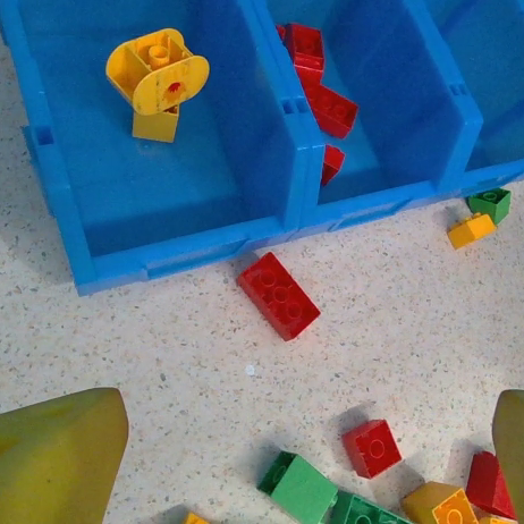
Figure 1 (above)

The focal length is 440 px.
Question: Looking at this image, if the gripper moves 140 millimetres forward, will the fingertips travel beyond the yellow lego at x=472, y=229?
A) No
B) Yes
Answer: A) No

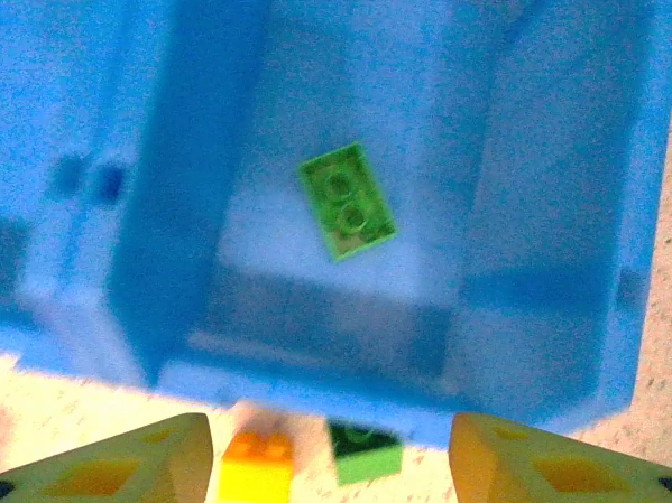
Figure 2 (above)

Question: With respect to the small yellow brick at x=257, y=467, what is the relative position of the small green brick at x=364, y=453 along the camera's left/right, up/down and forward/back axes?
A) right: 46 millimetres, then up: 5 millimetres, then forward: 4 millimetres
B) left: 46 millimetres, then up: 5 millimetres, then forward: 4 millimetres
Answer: A) right: 46 millimetres, then up: 5 millimetres, then forward: 4 millimetres

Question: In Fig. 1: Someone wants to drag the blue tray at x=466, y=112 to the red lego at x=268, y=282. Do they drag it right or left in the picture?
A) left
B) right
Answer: A) left

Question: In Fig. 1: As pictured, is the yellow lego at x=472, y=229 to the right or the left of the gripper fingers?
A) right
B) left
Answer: A) right

